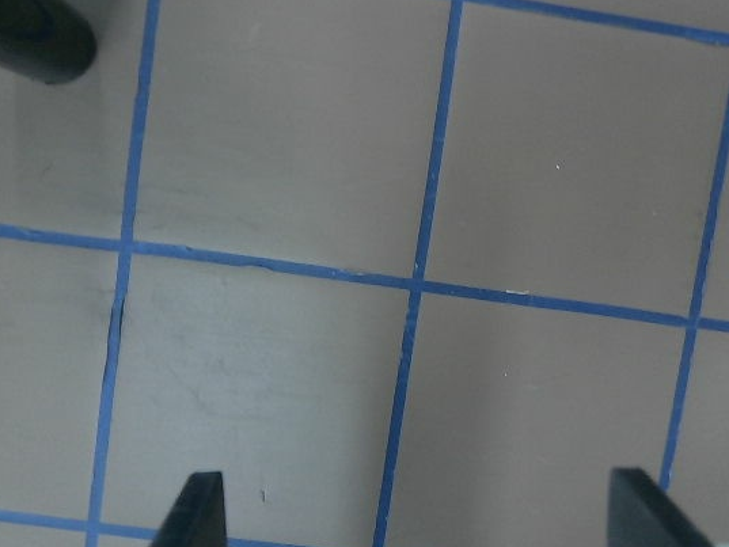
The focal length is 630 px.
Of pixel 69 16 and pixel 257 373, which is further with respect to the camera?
pixel 257 373

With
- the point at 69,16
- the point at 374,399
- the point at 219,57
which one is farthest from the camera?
the point at 374,399

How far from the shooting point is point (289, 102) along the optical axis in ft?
1.66

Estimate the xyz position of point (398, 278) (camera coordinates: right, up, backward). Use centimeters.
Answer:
(2.8, -0.4, -52.6)

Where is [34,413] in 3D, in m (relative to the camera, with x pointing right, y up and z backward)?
(-0.273, -0.116, -0.523)

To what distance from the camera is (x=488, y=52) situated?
510mm

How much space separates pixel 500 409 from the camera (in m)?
0.54

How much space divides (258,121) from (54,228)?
18.7 centimetres

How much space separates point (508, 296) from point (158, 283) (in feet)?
0.96

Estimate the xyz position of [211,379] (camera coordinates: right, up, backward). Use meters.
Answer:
(-0.128, -0.088, -0.527)

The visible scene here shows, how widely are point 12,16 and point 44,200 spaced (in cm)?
16.7

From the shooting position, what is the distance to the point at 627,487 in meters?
0.14

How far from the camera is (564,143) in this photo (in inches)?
20.48

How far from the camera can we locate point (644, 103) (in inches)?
20.46

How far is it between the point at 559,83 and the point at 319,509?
41.2cm

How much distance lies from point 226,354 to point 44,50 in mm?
264

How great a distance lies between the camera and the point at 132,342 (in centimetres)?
52.1

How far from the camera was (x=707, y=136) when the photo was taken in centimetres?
52.5

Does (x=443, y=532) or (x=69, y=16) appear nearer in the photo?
(x=69, y=16)

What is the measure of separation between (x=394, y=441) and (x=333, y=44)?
0.34 metres

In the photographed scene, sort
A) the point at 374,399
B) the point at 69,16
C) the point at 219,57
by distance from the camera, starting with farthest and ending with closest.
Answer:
1. the point at 374,399
2. the point at 219,57
3. the point at 69,16

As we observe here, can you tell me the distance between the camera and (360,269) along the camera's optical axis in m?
0.52

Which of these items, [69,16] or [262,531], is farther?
[262,531]
